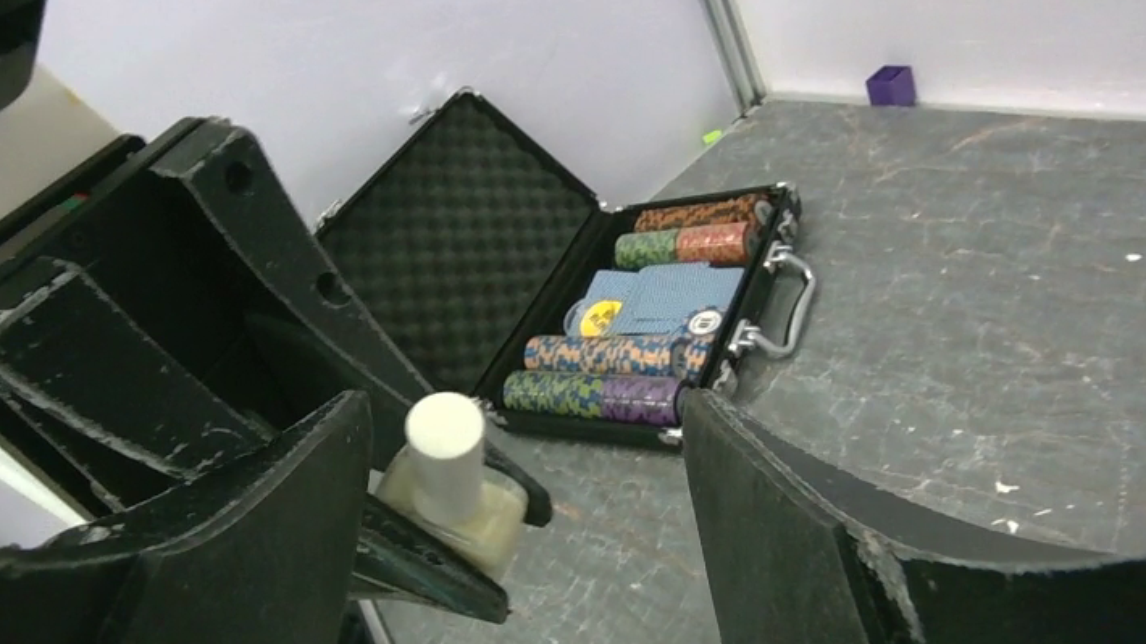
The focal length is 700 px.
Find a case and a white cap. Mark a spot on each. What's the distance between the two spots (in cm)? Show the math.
Case: pixel (470, 238), depth: about 70.0 cm
White cap: pixel (446, 423), depth: about 14.3 cm
Difference in the image plane: about 11.7 cm
Depth difference = 70.0 - 14.3 = 55.7 cm
Distance = sqrt(difference in the image plane^2 + depth difference^2) = sqrt(11.7^2 + 55.7^2) = 56.9 cm
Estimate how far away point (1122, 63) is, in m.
0.563
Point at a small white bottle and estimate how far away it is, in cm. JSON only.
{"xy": [460, 499], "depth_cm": 15.3}
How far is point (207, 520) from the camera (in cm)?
8.0
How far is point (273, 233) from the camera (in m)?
0.158
